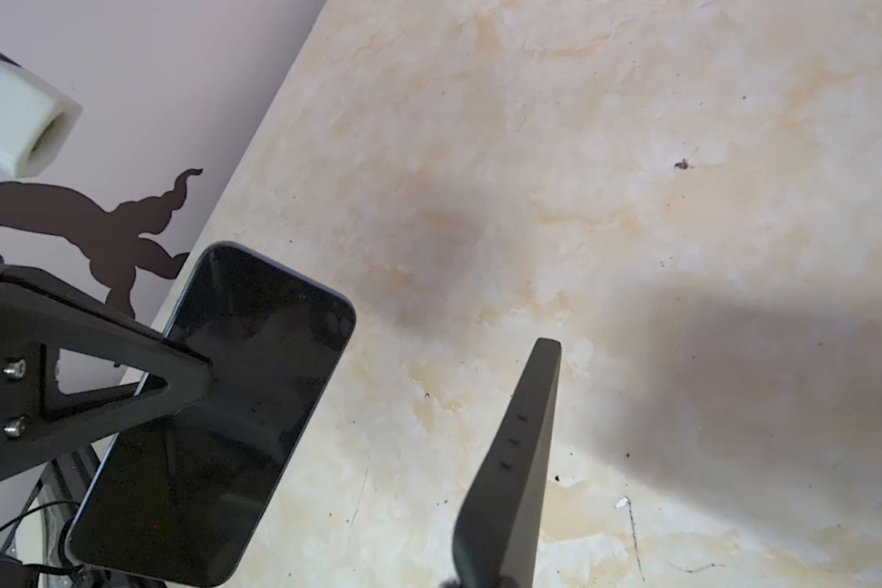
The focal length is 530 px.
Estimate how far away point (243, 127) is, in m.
0.703
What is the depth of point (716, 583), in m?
0.226
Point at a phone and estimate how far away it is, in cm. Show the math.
Location: (191, 470)
Opposite edges: (141, 575), (288, 269)
Apparent span = √((288 - 141)² + (575 - 269)²) = 339 px
True span ≈ 14.5 cm
Distance = focal length · true span / apparent span = 530 · 14.5 / 339 = 22.7 cm
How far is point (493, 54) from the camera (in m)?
0.441
